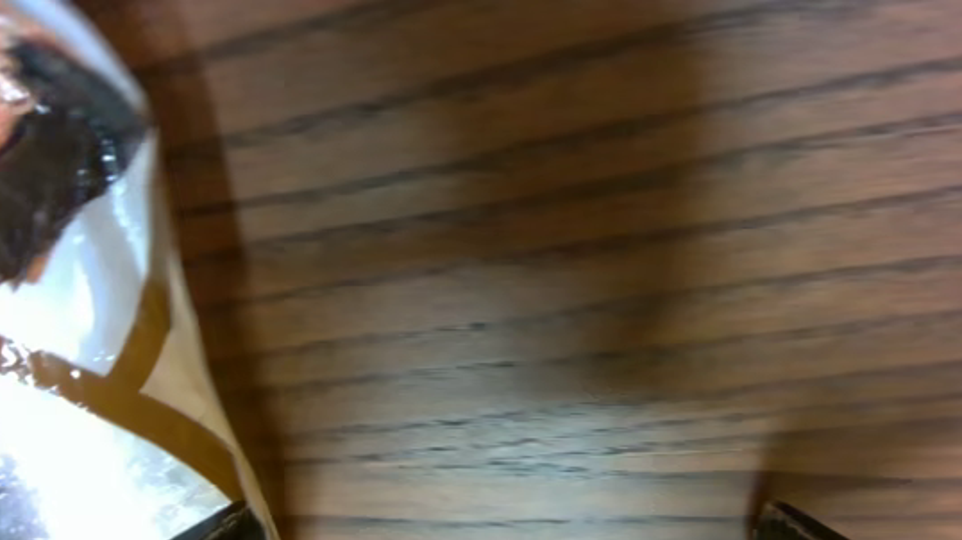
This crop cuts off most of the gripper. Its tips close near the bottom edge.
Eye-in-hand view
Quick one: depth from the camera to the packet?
8.9 cm
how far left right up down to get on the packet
left: 6.4 cm, up: 1.4 cm
